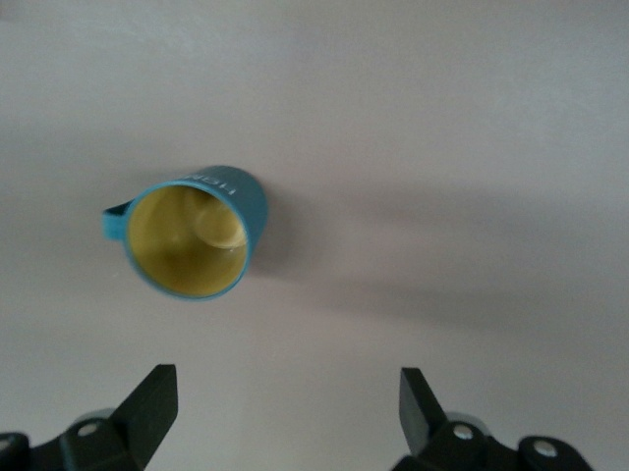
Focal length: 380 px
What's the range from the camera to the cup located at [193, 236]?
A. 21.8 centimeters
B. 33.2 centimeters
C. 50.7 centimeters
B. 33.2 centimeters
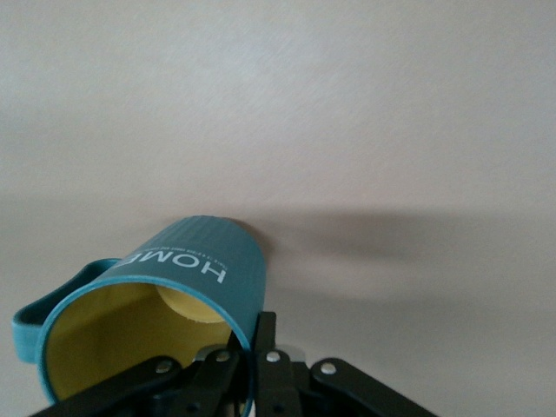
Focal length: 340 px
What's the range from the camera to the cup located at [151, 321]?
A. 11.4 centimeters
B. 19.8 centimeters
B. 19.8 centimeters
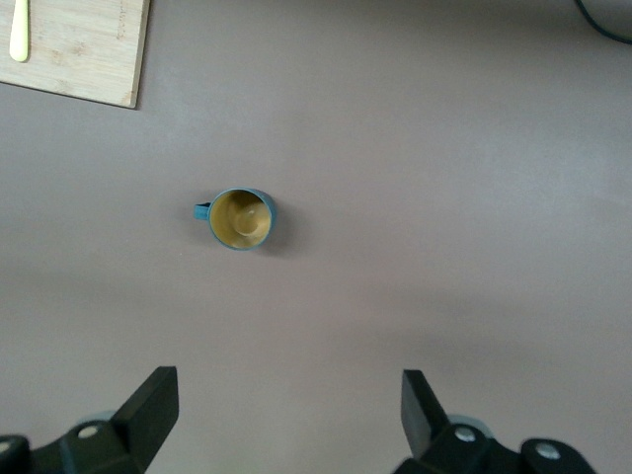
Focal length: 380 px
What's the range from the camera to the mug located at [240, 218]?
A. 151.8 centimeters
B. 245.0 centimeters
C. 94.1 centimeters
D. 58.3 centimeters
D. 58.3 centimeters
